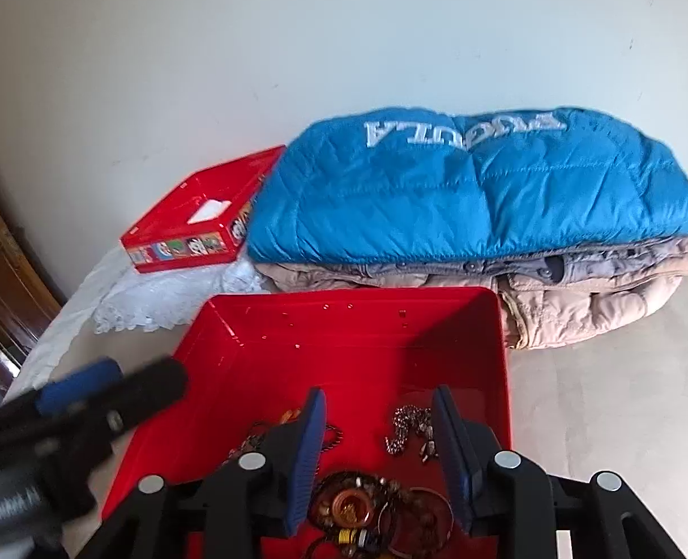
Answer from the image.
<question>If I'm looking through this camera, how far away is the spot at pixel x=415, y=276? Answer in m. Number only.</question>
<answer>0.318</answer>
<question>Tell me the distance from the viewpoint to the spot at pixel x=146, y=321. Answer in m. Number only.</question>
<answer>0.420</answer>
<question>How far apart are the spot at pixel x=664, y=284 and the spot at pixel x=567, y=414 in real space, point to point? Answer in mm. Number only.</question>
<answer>168</answer>
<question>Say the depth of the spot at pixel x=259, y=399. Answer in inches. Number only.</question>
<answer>11.4</answer>
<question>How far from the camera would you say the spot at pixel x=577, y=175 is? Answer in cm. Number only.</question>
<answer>23.5</answer>
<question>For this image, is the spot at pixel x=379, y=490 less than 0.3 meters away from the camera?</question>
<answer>yes</answer>
